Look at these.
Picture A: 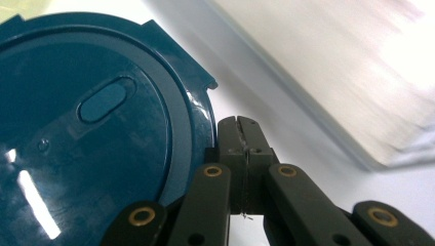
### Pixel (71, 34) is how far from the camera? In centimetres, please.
12cm.

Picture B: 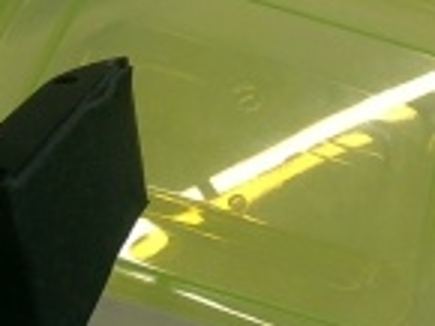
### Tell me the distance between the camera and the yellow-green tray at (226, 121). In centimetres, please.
21cm.

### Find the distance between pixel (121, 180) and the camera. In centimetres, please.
10cm.

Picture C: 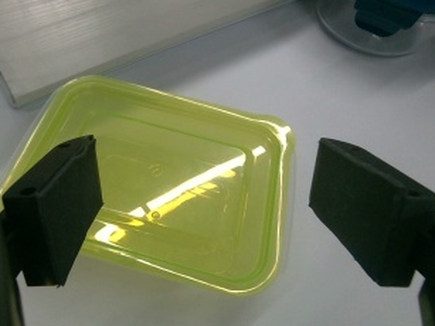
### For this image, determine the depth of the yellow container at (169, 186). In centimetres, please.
22cm.

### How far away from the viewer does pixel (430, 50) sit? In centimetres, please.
35cm.

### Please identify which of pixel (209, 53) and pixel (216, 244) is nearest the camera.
Pixel (216, 244).

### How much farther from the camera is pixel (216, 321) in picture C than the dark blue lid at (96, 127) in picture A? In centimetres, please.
8cm.

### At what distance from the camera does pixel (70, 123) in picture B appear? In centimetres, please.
9cm.

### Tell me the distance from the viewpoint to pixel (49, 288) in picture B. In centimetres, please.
8cm.

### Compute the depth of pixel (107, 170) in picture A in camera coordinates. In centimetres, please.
9cm.

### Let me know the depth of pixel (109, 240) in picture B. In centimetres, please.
10cm.

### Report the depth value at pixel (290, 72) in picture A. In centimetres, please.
17cm.

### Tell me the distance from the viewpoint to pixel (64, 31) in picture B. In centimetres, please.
18cm.

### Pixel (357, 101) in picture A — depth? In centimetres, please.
16cm.

